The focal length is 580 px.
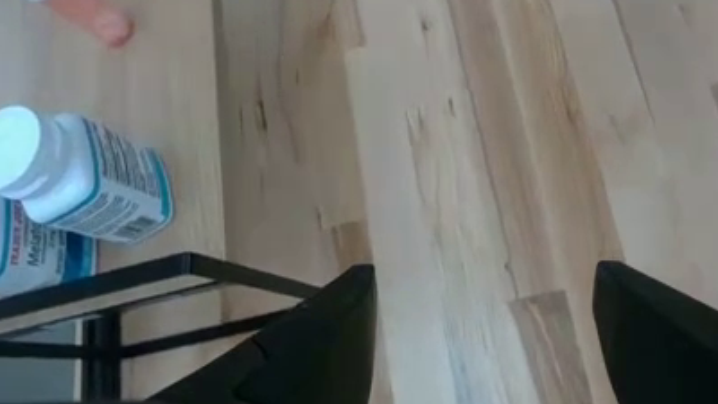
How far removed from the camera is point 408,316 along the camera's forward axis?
1.369ft

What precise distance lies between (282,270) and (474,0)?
0.872 ft

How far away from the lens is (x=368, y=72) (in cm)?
48.4

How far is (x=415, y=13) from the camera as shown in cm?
48.3

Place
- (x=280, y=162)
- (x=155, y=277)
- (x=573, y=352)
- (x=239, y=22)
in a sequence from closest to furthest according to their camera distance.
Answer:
(x=155, y=277) < (x=573, y=352) < (x=280, y=162) < (x=239, y=22)

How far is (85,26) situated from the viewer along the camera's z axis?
368 millimetres

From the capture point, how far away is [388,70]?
47.7 centimetres

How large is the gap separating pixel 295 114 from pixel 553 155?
0.219 metres

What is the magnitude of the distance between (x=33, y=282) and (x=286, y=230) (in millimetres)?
196

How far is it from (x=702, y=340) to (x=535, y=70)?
15.33 inches

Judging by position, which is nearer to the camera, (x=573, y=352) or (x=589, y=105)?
(x=573, y=352)

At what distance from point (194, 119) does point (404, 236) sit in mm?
172

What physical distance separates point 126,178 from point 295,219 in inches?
7.32

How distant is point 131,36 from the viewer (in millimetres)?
381

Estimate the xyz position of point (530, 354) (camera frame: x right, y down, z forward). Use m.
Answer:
(0.114, 0.102, 0.378)

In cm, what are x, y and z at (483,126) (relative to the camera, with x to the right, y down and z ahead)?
(9.5, -5.7, 43.2)

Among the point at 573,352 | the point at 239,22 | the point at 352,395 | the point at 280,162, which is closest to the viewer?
the point at 352,395

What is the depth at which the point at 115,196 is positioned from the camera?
294 mm

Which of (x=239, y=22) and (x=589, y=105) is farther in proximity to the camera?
(x=239, y=22)

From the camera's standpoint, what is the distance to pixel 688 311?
78mm

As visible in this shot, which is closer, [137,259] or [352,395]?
[352,395]

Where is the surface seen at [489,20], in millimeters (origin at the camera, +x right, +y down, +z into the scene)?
(105, -146, 454)

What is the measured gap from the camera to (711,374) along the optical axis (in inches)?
2.51
